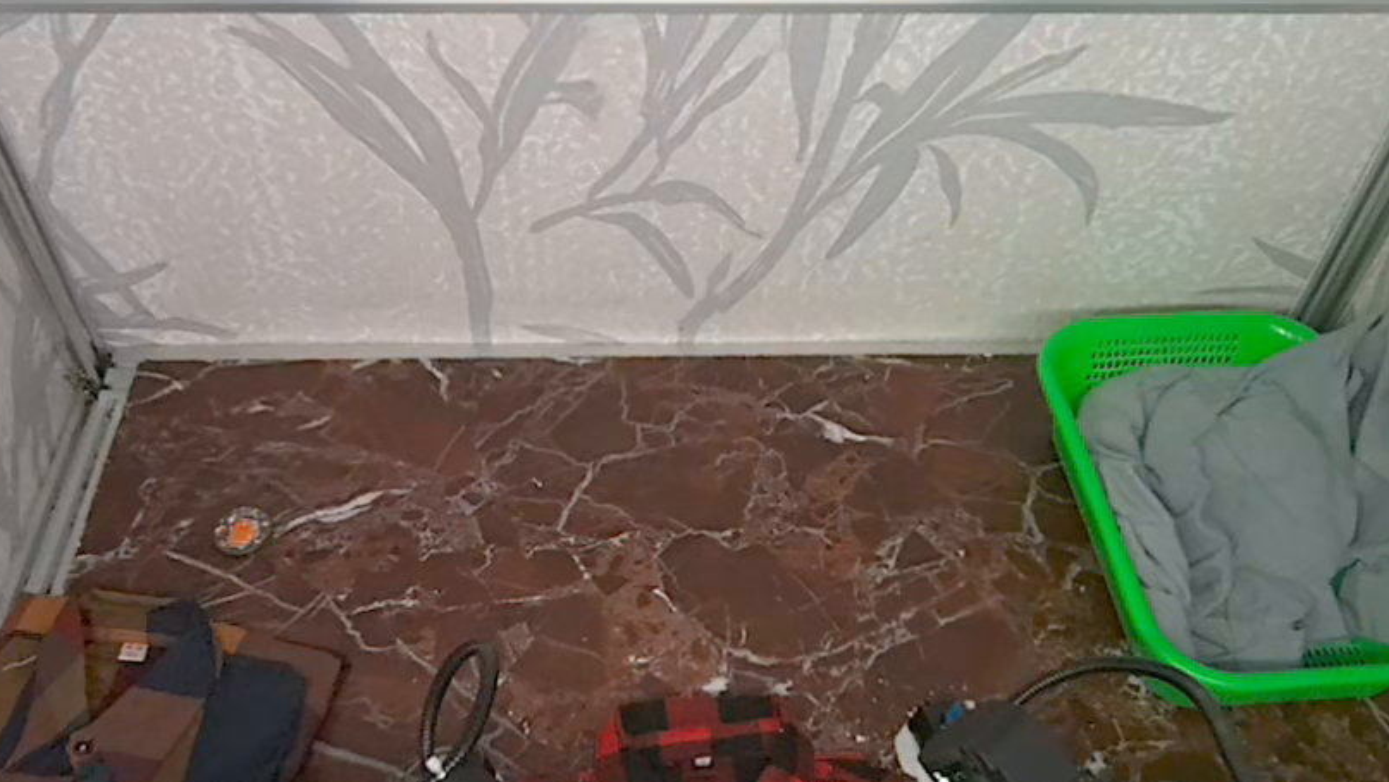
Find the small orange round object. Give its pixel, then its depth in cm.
(238, 531), 110.2 cm
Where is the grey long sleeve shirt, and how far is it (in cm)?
(1283, 505), 109.7 cm
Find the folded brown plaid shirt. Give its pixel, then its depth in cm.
(85, 662), 96.9 cm
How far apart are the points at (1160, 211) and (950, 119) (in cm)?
23.9
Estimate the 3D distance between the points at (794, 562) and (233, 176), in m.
0.605
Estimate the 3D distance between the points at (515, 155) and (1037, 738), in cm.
69.4
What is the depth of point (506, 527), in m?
1.118
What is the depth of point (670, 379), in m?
1.240
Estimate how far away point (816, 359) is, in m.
1.246
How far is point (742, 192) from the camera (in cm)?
115.7
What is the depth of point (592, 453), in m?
1.173
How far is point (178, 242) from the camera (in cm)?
118.5
